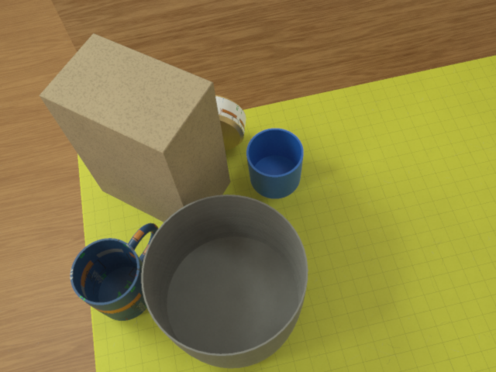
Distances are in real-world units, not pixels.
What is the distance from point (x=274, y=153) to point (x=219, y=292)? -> 20 cm
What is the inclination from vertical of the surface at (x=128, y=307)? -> 2°
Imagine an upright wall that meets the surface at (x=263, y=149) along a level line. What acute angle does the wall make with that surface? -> 1°
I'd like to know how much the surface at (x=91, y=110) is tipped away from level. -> 0°
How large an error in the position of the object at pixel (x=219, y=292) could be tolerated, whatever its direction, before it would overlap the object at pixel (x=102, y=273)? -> 1 cm
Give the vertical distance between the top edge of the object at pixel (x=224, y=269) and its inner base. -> 10 cm
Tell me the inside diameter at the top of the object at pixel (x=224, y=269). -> 16 cm
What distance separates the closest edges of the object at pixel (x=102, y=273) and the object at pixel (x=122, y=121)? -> 2 cm
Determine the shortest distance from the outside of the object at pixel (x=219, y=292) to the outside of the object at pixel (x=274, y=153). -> 5 cm
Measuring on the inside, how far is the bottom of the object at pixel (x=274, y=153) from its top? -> 6 cm
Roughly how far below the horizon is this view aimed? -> 62°
